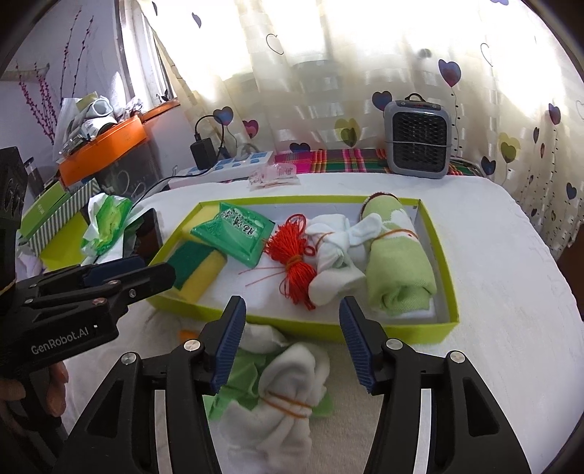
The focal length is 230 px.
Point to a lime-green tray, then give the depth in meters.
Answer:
(444, 269), 0.146 meters

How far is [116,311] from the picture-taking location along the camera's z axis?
82 millimetres

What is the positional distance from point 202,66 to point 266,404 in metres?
0.564

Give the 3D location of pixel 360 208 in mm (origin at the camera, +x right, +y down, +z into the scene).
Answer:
(76, -40, 233)

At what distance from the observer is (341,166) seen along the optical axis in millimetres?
404

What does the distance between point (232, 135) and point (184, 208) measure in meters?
0.225

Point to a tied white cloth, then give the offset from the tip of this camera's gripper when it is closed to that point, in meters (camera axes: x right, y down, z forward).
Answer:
(335, 255), offset (0.033, -0.028, 0.037)

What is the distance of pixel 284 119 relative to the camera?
43.4 centimetres

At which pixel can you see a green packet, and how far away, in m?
[233,232], 0.221 m

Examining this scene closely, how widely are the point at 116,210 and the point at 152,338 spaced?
318 mm

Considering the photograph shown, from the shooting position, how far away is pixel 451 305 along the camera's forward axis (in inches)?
4.85

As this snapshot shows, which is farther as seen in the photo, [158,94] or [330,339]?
[158,94]

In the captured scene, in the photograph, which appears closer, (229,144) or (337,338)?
(337,338)

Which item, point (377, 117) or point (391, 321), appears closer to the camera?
point (391, 321)

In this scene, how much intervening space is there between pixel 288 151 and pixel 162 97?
403mm

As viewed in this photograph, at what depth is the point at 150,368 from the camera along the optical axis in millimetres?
62

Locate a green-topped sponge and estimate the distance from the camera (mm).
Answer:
(194, 260), 201 mm

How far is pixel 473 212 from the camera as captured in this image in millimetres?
231

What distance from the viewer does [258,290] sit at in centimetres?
19.7

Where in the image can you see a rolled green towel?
(400,265)

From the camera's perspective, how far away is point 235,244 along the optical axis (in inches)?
8.47

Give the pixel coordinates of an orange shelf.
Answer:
[106, 150]

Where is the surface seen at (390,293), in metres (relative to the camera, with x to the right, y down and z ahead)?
(0.068, 0.033, 0.139)
